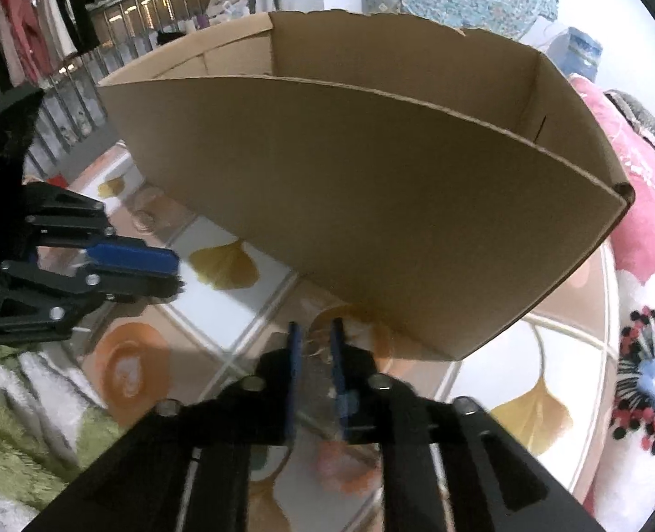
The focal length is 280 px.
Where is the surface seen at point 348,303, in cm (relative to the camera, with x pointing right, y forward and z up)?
(1.1, 14.8, -2.0)

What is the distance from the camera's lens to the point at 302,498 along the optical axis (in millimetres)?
94

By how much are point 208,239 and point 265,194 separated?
9.0 centimetres

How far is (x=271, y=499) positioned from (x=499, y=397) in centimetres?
11.6

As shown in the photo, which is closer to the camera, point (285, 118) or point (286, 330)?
point (285, 118)

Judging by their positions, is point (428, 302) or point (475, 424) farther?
point (428, 302)

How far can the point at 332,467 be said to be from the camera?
4.03 inches

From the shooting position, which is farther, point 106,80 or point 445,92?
point 445,92

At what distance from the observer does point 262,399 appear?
7.8 centimetres

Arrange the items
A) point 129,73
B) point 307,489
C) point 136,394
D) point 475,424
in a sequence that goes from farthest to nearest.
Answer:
point 129,73, point 136,394, point 307,489, point 475,424

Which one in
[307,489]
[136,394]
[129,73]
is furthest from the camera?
[129,73]

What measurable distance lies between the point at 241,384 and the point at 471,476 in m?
0.073

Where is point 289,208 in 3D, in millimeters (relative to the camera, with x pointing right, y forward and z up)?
(-15, 106, 22)

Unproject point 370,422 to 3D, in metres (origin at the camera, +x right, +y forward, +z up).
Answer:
(0.013, 0.072, -0.045)

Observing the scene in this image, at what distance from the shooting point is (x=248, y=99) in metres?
0.067

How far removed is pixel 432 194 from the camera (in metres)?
0.061

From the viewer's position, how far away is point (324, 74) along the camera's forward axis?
0.252 metres

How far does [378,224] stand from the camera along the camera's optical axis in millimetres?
82

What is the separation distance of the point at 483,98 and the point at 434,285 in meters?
0.209

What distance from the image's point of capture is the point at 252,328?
142mm

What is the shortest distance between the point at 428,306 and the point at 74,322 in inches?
6.34

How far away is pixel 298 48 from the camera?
0.237m

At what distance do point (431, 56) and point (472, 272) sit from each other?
0.222m
